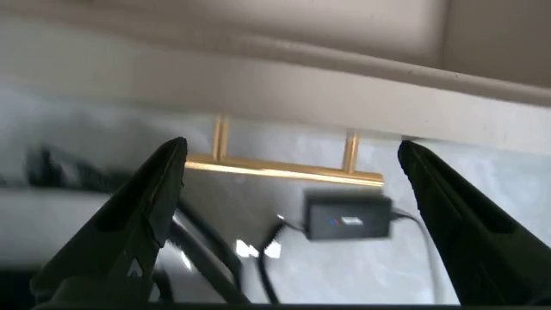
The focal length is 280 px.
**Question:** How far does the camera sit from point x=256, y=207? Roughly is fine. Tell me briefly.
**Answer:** Roughly 67 cm.

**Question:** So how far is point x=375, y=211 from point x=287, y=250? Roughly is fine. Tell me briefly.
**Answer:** I'd say 25 cm.

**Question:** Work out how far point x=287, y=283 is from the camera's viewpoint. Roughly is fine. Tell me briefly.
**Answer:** I'd say 72 cm.

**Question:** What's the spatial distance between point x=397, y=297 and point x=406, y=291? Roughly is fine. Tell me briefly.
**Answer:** The distance is about 3 cm.

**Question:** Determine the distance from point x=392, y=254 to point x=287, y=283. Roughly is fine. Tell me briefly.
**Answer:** It comes to 29 cm.

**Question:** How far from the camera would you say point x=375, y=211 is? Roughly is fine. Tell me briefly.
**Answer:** Maybe 71 cm.

